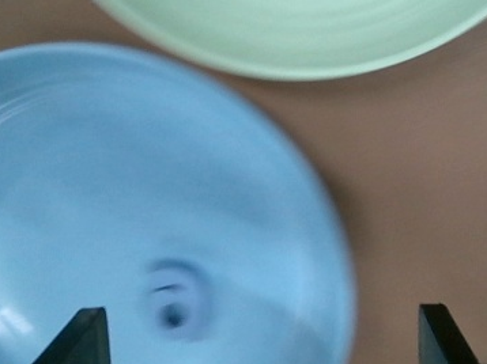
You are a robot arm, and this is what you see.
You're trying to reach the blue plate @ x=56, y=179. Move left or right?
Left.
Give the vertical distance between the gripper's pointing direction and the blue plate @ x=56, y=179 in the hand-mounted camera view. In centimeters, please.
2.8 centimetres up.
After going 3.6 centimetres forward, am I still short of the blue plate @ x=56, y=179? True or false?
True.
